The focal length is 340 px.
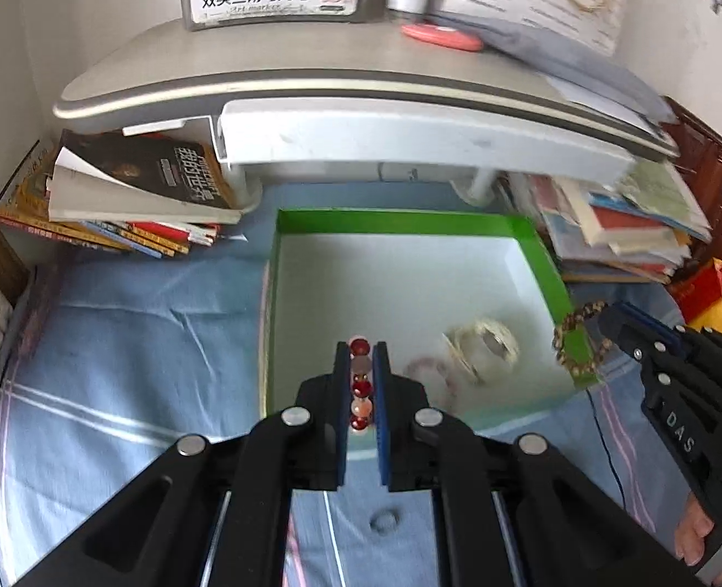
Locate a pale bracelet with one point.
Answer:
[486,346]

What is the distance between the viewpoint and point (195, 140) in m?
0.381

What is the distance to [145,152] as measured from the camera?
0.307 metres

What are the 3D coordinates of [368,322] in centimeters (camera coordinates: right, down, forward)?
(0.7, 2.8, 32.9)

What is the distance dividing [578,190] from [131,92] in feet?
1.239

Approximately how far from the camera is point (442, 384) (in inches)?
11.75

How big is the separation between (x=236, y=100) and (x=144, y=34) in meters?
0.204

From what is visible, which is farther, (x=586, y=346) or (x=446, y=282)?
(x=446, y=282)

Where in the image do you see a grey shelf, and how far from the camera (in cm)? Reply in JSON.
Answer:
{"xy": [359, 87], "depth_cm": 12.3}

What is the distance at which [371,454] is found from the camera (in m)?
0.259

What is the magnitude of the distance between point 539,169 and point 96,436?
0.403 meters

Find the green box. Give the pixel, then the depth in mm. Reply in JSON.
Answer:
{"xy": [392, 222], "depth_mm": 331}

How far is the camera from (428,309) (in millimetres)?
345

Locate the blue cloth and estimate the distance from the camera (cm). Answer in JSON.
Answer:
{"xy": [139, 357], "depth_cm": 27.3}

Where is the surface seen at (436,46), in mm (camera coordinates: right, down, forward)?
(49, -157, 171)

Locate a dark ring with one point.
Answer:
(384,522)

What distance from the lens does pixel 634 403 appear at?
0.293 meters

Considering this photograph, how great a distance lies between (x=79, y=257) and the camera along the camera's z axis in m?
0.319

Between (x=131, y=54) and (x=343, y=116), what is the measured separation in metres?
0.169

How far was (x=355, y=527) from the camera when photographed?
222 millimetres

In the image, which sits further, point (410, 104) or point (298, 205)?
point (298, 205)

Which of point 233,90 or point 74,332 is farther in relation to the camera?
point 74,332
